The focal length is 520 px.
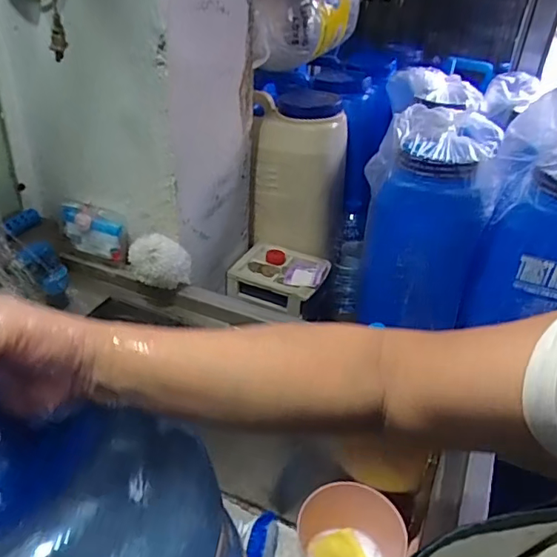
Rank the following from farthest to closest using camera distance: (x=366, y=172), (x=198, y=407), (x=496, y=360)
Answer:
(x=366, y=172), (x=198, y=407), (x=496, y=360)

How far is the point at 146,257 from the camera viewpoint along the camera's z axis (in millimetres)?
718

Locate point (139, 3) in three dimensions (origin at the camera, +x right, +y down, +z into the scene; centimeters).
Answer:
(-15.7, -31.2, 59.2)

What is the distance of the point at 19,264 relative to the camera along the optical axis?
0.651 m

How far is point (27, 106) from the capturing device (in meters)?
0.730

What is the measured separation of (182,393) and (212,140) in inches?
21.33

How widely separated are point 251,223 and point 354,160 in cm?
23.7

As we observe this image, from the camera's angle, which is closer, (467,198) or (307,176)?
(467,198)

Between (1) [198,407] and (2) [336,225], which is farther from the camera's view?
(2) [336,225]

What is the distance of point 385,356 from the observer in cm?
35.1

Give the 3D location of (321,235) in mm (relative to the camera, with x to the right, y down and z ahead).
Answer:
(86, -85, 1041)

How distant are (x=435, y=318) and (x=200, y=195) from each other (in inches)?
16.65

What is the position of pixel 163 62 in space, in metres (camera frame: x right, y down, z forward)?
(-0.140, -0.263, 0.637)

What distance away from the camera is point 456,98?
110.6 cm

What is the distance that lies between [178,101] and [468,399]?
54.4cm

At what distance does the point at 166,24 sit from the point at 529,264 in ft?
1.957

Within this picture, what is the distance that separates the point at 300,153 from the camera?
934 mm

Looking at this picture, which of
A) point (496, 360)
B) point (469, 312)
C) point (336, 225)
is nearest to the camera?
point (496, 360)

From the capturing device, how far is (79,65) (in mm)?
666

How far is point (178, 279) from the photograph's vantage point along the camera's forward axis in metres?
0.736

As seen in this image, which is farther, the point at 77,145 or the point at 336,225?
the point at 336,225

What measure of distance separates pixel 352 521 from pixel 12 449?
0.675 meters

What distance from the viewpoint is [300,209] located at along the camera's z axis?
3.279 feet
